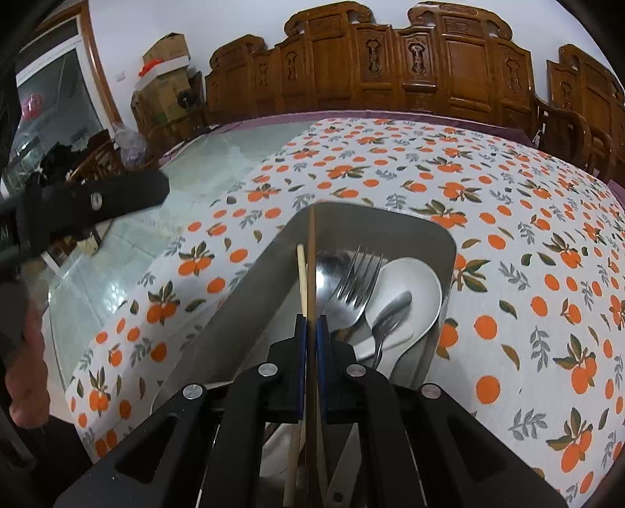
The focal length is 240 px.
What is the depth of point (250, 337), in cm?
17.0
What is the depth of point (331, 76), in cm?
98.9
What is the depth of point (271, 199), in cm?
31.6
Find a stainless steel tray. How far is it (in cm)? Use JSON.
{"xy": [257, 316], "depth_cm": 17.1}
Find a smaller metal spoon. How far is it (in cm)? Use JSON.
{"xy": [393, 314], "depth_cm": 15.3}
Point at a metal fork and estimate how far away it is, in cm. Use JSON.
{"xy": [343, 309], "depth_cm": 16.0}
